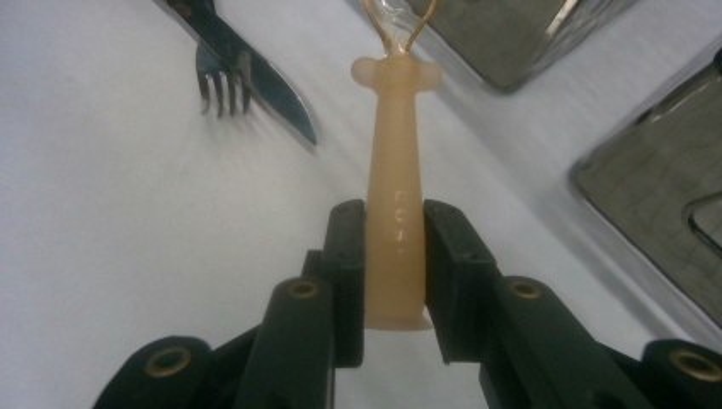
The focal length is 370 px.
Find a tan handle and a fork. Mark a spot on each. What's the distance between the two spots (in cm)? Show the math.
Tan handle: at (394, 75), depth ≈ 9.2 cm
Fork: at (212, 72), depth ≈ 17.7 cm
Difference in the image plane ≈ 8.6 cm
Depth difference = 17.7 - 9.2 = 8.5 cm
Total distance = √(difference in the image plane² + depth difference²) = √(8.6² + 8.5²) = 12.1 cm
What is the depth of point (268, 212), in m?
0.159
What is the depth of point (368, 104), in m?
0.177
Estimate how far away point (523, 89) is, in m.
0.183
